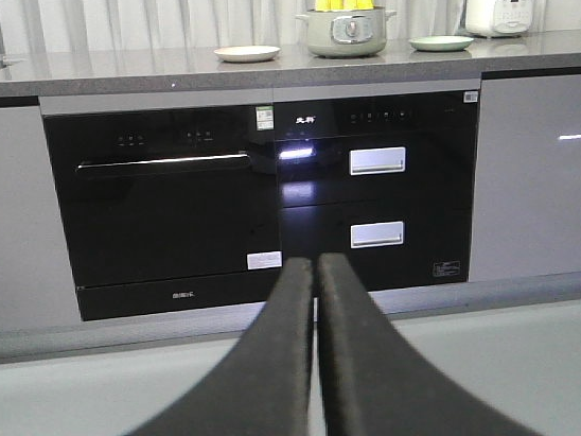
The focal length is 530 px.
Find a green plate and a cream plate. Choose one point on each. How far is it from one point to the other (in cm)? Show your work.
Green plate: at (441, 42), depth ≈ 160.5 cm
Cream plate: at (248, 53), depth ≈ 161.0 cm
Offset in the image plane ≈ 58.8 cm
Depth offset = 161.0 − 160.5 = 0.5 cm
Distance = √(offset in the image plane² + depth offset²) = √(58.8² + 0.5²) = 58.8 cm
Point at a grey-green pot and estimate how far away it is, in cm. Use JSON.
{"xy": [346, 31], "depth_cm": 148.1}
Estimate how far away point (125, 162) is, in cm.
141.0
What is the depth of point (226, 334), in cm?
164.4
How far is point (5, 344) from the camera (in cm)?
154.9
